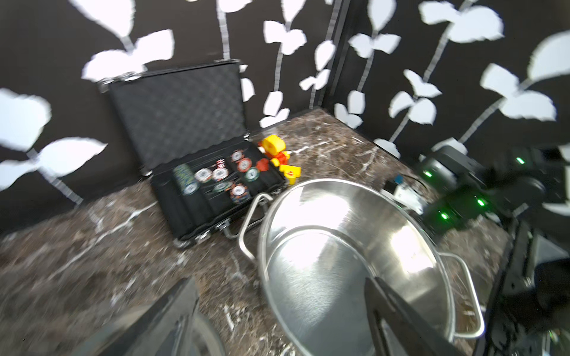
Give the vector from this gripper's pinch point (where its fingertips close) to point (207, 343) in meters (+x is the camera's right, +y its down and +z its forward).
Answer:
(-0.118, 0.210, 0.228)

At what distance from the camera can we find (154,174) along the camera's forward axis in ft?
1.594

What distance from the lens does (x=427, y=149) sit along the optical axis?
0.697 metres

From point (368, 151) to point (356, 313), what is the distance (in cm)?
49.5

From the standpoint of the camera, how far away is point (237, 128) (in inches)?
23.50

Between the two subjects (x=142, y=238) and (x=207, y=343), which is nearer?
(x=207, y=343)

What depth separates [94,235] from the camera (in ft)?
1.366

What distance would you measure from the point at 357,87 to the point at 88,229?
3.021 feet

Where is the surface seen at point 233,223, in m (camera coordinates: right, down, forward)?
(-0.110, 0.112, 0.468)

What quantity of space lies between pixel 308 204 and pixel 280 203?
0.318ft

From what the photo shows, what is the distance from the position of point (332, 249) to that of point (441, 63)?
597 mm

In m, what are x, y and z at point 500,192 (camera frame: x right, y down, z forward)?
(0.326, 0.028, 0.295)

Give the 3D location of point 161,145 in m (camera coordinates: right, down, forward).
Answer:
(-0.289, -0.061, 0.485)

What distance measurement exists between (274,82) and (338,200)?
0.454m

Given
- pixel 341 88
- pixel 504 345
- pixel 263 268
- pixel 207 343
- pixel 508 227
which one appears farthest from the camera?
pixel 341 88

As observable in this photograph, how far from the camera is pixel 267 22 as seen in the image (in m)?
0.538

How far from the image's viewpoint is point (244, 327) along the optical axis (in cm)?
34.4

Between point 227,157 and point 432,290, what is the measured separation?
519 mm

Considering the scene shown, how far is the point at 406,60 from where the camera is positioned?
2.116 ft

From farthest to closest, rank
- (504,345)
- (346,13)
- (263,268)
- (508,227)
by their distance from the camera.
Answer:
1. (346,13)
2. (508,227)
3. (504,345)
4. (263,268)

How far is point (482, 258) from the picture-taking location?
482 mm

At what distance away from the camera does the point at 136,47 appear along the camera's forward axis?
38.9 cm

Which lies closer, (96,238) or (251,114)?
(96,238)

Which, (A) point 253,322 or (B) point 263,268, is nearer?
(B) point 263,268

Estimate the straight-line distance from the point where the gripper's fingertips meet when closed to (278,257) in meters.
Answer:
0.354

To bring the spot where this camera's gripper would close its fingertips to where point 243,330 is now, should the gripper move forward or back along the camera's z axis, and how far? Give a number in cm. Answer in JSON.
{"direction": "forward", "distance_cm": 24.5}

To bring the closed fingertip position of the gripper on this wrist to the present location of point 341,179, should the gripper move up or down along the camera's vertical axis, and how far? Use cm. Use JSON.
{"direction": "up", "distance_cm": 3.8}
